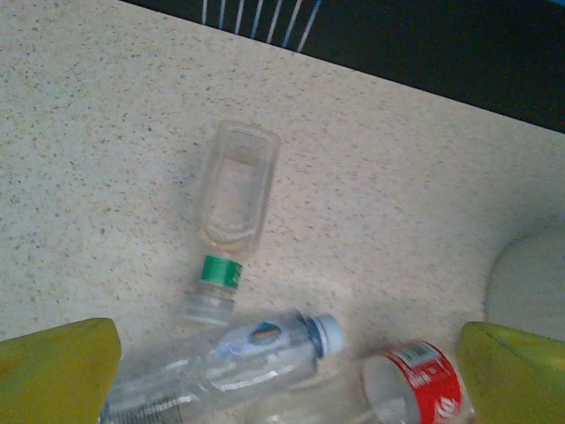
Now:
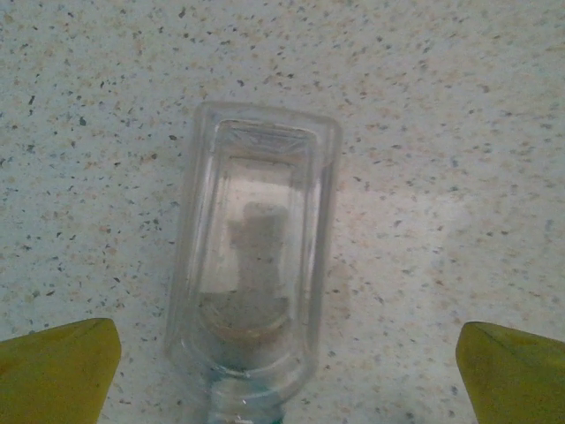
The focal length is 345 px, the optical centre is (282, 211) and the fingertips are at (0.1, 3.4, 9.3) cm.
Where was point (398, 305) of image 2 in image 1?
[305, 243]
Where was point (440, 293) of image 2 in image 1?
[327, 241]
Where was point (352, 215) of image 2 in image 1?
[283, 195]
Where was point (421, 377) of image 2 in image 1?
[315, 283]
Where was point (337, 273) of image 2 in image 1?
[274, 222]
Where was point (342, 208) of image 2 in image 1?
[279, 190]
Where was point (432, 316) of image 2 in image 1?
[323, 252]
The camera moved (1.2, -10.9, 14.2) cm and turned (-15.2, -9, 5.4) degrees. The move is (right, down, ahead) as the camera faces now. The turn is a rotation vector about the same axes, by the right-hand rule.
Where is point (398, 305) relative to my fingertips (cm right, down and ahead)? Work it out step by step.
In image 1: (305, 243)
Lens distortion: small
With the camera's turn undone = (305, 243) rotated by (15.2, 9, -5.4) degrees = (360, 145)
Disparity in y = 145 − 305 = -160 px
Pixels from centre = 145 − 211 = -66 px
Depth = (focal length × move down − pixels from centre × move ahead) ÷ disparity = (345 × (-10.9) − (-66) × 14.2) ÷ (-160) = (-3760.5 − (-937.2)) ÷ (-160) = -2823.3 ÷ (-160) = 17.6 cm
Right of the camera = (x − centre x) × depth ÷ focal length = (398 − 282) × 17.6 ÷ 345 = 5.9 cm
Down from the camera = (y − centre y) × depth ÷ focal length = (305 − 211) × 17.6 ÷ 345 = 4.8 cm
Offset = (right, down, depth) − fingertips = (5.9, 4.8, 17.6) − (0.1, 3.4, 9.3) = (5.8, 1.4, 8.3) cm
Would closing now pinch that exact spot? no
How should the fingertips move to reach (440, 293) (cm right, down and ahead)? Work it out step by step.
In image 1: (327, 241)
Lens distortion: small
With the camera's turn undone = (327, 241) rotated by (15.2, 9, -5.4) degrees = (383, 141)
Disparity in y = 141 − 293 = -152 px
Pixels from centre = 141 − 211 = -70 px
Depth = (focal length × move down − pixels from centre × move ahead) ÷ disparity = (345 × (-10.9) − (-70) × 14.2) ÷ (-152) = (-3760.5 − (-994)) ÷ (-152) = -2766.5 ÷ (-152) = 18.2 cm
Right of the camera = (x − centre x) × depth ÷ focal length = (440 − 282) × 18.2 ÷ 345 = 8.3 cm
Down from the camera = (y − centre y) × depth ÷ focal length = (293 − 211) × 18.2 ÷ 345 = 4.3 cm
Offset = (right, down, depth) − fingertips = (8.3, 4.3, 18.2) − (0.1, 3.4, 9.3) = (8.2, 0.9, 8.9) cm
Would closing now pinch that exact spot? no
